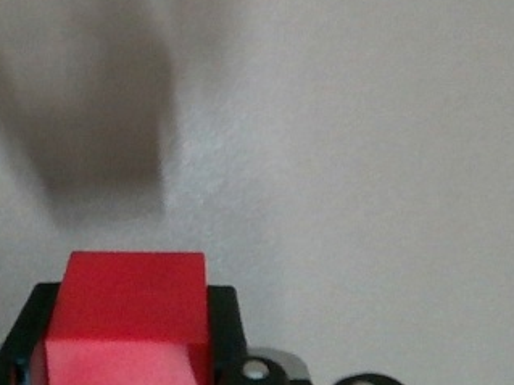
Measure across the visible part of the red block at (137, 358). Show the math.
True size ≈ 3.5 cm
Edge pixels: (45, 358), (210, 358)
Size in pixels = 210 - 45 = 165 px
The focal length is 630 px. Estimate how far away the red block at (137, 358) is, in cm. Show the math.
Depth = focal length · true size / size in pixels = 630 · 3.5 / 165 = 13.4 cm
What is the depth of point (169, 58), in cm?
18.4
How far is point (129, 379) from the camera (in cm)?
13.3
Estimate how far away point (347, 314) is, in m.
0.227
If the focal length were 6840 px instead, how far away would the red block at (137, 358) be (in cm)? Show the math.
Depth = focal length · true size / size in pixels = 6840 · 3.5 / 165 = 145.1 cm
